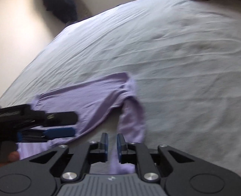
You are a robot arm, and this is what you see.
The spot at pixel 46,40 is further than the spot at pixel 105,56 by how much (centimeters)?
about 153.3 centimeters
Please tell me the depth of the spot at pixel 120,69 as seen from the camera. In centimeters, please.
about 34.5 centimeters
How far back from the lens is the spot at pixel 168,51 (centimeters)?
about 31.3 centimeters
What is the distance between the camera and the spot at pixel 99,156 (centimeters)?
about 8.9 centimeters
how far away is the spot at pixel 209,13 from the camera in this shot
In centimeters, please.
about 36.7 centimeters
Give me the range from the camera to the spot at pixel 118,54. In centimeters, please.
about 40.7 centimeters
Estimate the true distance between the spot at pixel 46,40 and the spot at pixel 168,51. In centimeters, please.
about 231.2 centimeters
